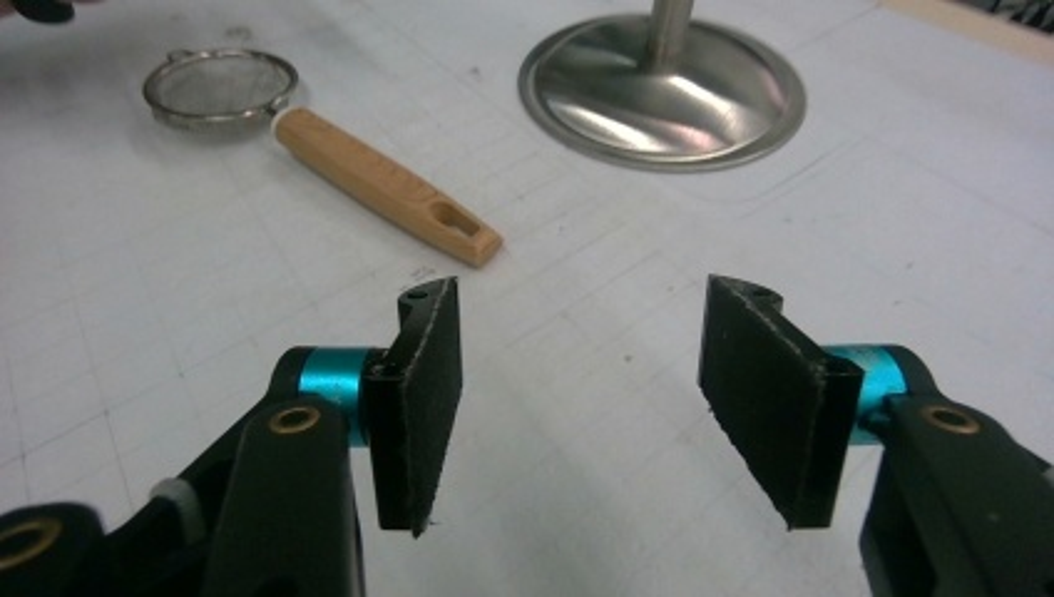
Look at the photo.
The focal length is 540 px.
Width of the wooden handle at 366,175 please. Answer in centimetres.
~2.1 centimetres
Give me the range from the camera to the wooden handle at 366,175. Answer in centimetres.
~22.1 centimetres
